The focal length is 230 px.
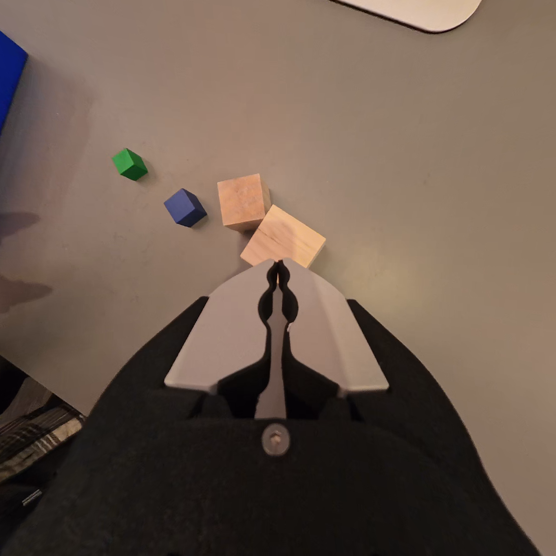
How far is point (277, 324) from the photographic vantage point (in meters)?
0.242

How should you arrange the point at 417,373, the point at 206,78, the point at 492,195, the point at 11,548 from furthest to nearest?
the point at 206,78, the point at 492,195, the point at 417,373, the point at 11,548

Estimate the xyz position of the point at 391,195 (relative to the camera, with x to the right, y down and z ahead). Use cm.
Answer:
(10.5, -7.7, 21.6)

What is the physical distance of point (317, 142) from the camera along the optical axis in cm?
22.6

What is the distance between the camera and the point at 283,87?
0.228 metres

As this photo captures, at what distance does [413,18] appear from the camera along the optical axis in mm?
203

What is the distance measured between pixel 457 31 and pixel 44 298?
51.2 cm

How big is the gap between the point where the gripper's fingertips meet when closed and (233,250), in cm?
11.4

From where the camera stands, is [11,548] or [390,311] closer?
[11,548]

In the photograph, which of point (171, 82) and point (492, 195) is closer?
point (492, 195)

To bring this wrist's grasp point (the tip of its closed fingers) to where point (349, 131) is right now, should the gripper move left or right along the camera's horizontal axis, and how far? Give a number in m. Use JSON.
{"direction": "right", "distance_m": 0.068}

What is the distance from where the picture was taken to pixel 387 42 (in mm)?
210

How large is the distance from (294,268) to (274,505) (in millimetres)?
88

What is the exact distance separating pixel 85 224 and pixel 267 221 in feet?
0.776

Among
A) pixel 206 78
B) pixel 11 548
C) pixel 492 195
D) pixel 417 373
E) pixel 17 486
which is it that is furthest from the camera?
pixel 17 486

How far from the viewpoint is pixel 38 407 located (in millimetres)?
399

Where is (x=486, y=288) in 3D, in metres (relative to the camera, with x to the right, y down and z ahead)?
(0.185, 0.009, 0.206)

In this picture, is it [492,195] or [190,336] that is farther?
[492,195]

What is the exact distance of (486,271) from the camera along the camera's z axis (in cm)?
20.6

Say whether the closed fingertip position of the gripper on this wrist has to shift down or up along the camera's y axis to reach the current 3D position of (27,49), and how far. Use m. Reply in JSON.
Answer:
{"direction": "up", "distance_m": 0.262}

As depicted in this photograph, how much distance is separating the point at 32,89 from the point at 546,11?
0.518m

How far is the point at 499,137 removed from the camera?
19.9 centimetres

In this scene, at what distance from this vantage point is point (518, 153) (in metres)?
0.197

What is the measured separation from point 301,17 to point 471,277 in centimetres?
29.0

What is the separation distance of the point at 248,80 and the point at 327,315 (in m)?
0.262

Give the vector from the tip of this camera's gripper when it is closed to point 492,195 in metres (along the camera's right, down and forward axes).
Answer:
(0.185, -0.063, 0.059)

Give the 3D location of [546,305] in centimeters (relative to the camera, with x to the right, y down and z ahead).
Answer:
(22.9, 2.4, 19.9)
